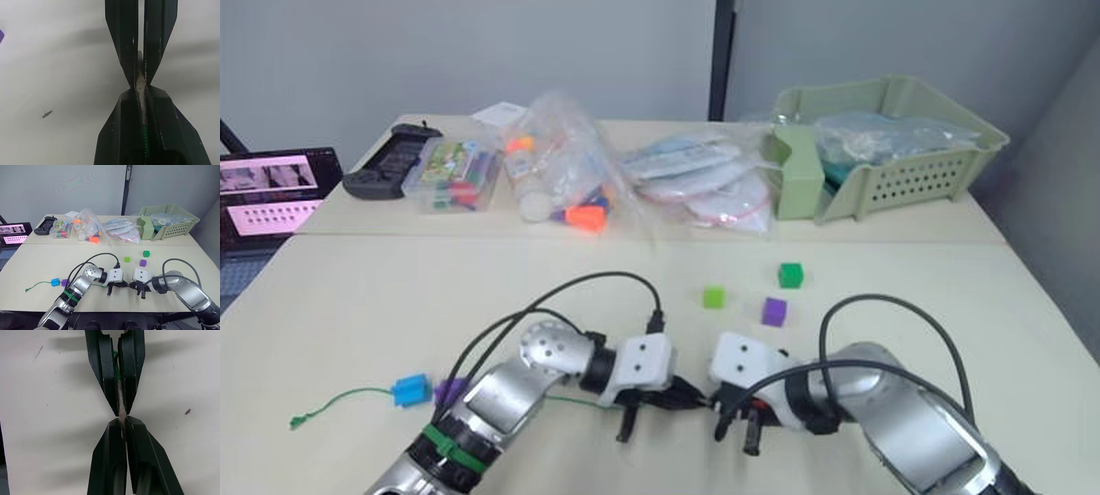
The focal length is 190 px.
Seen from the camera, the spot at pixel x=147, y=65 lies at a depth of 9.0 cm.
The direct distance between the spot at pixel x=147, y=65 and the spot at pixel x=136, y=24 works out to 2.0 cm.
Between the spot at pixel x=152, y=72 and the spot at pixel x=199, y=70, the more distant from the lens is the spot at pixel x=199, y=70.
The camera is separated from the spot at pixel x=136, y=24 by 8.8 cm.
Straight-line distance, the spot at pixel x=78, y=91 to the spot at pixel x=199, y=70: 8.6 cm.
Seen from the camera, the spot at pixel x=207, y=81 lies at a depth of 11.9 cm.
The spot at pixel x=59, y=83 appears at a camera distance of 14.4 cm.
